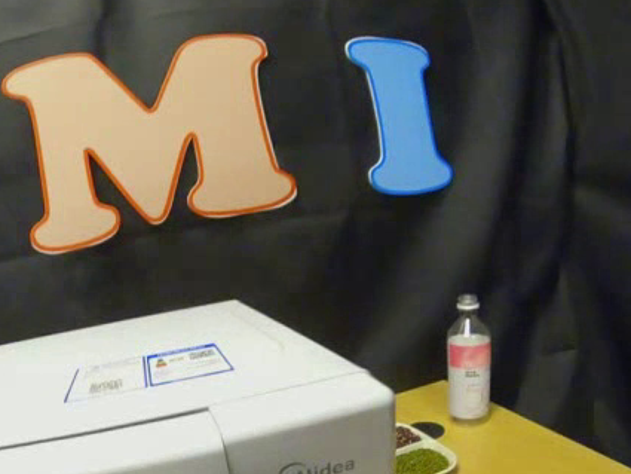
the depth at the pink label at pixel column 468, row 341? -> About 22 inches from the camera.
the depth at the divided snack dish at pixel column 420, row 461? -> About 19 inches from the camera.
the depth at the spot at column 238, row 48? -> About 25 inches from the camera.
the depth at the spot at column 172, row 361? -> About 9 inches from the camera.
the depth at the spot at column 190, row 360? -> About 9 inches from the camera.
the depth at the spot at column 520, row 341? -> About 32 inches from the camera.
